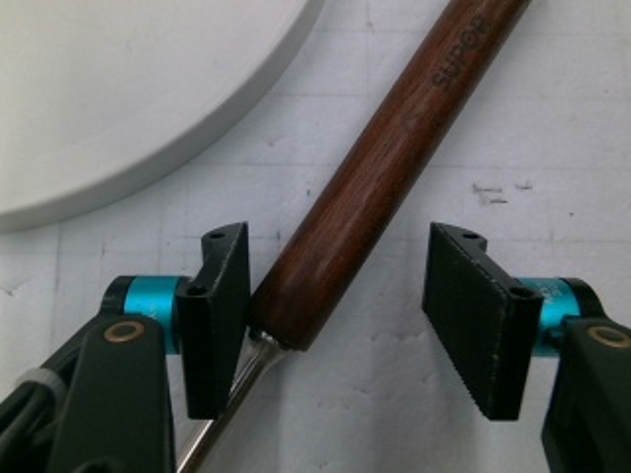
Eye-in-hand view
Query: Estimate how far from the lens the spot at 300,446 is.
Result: 10.4 centimeters
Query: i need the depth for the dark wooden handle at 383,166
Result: 9.9 centimeters
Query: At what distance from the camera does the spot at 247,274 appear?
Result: 8.8 centimeters
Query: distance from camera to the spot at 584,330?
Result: 6.6 centimeters
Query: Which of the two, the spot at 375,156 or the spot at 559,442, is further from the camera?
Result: The spot at 375,156
